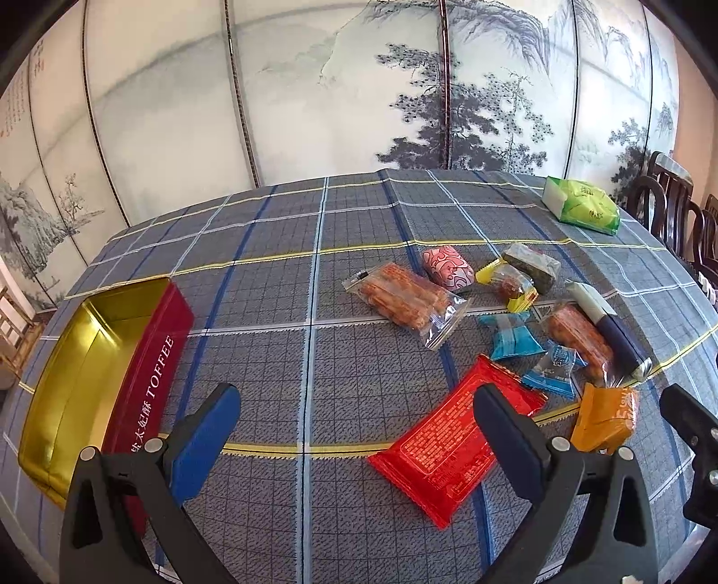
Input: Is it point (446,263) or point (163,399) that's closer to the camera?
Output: point (163,399)
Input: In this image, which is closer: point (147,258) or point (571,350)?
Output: point (571,350)
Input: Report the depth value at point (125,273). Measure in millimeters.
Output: 343
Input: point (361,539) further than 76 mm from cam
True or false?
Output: true
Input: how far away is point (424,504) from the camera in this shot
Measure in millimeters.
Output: 118
